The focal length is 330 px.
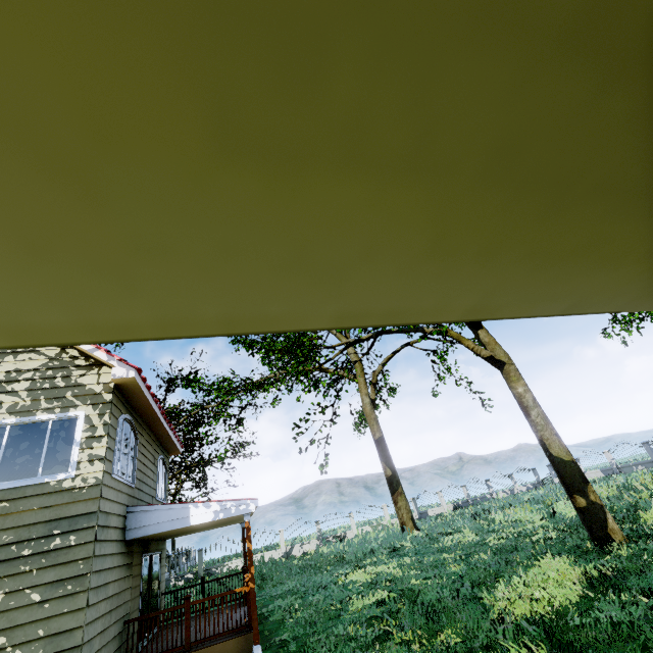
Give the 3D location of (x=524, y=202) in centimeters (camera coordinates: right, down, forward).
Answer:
(46, -29, 76)

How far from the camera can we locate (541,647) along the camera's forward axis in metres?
4.90

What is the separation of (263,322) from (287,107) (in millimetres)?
591

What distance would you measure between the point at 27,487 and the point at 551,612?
10.1 metres

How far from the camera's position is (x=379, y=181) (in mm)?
627

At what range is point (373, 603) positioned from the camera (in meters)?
8.75

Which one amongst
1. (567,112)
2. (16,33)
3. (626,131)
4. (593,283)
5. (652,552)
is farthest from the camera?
(652,552)

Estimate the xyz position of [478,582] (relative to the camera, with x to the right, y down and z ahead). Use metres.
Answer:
(3.94, 6.65, 8.50)

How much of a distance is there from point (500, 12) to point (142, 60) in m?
0.47

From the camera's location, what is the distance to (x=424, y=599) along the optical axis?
25.6 feet

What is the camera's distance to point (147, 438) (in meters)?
10.6

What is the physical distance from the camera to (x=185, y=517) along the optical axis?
27.6ft

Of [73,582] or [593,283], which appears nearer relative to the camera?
[593,283]

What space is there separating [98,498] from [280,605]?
8.90 metres

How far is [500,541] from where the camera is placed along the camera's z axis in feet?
43.8

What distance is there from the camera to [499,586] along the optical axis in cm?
759

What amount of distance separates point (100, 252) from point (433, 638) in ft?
27.7

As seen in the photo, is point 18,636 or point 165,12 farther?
point 18,636

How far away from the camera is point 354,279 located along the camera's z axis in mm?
877

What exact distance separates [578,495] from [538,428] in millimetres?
2090

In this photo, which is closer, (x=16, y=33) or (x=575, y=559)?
(x=16, y=33)

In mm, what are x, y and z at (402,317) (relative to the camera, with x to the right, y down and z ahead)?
(261, -30, 1121)

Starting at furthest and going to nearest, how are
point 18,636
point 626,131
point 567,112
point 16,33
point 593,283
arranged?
point 18,636 > point 593,283 > point 626,131 > point 567,112 > point 16,33
